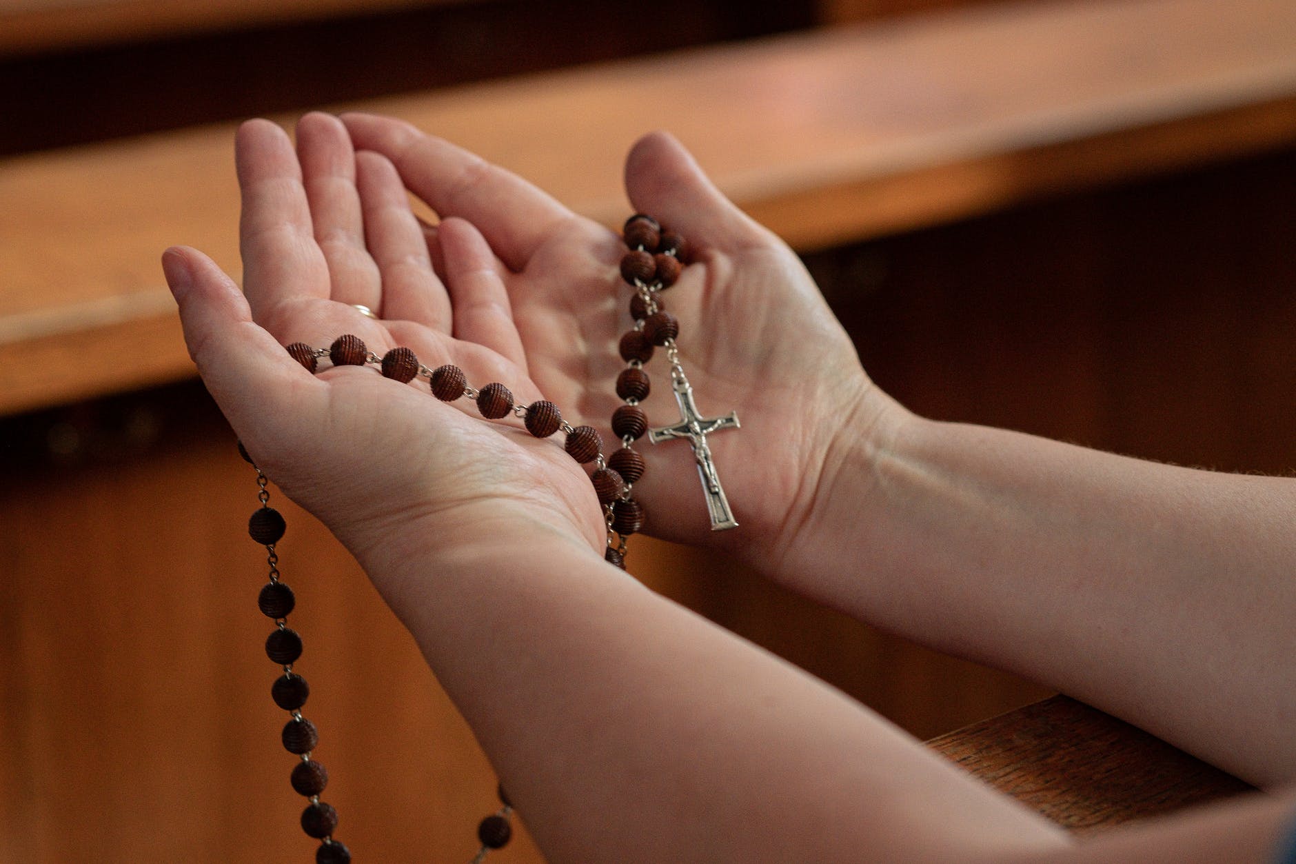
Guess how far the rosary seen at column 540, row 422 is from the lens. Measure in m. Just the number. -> 0.461
